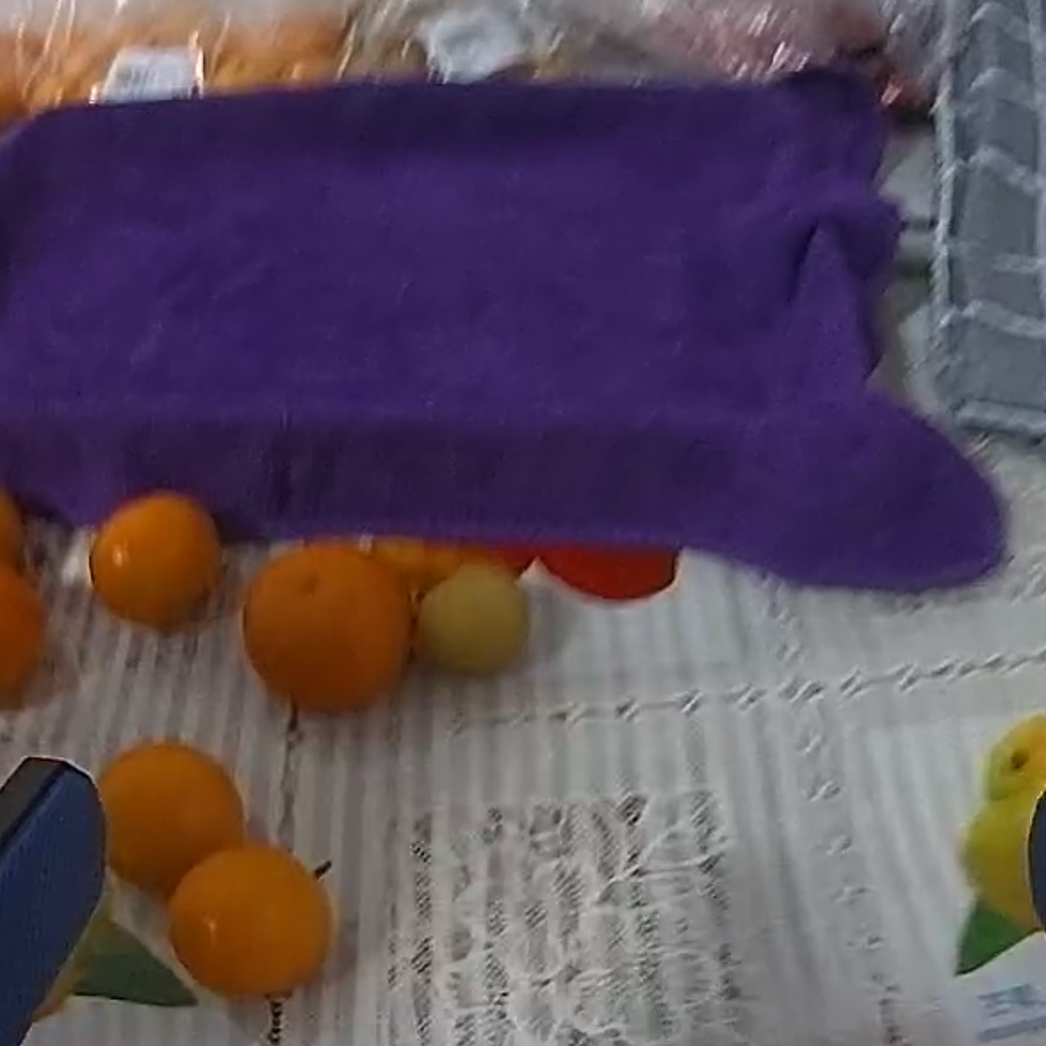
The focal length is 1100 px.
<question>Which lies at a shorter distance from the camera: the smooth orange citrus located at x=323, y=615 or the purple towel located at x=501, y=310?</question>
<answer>the smooth orange citrus</answer>
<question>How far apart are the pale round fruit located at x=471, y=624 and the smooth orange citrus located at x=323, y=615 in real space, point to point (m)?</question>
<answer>~0.035 m</answer>
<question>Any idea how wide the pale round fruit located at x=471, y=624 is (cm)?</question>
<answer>~2.6 cm</answer>
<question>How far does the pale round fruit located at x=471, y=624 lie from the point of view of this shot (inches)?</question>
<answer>~10.1 in</answer>
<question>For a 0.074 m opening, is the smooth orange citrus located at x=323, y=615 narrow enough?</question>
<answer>yes</answer>
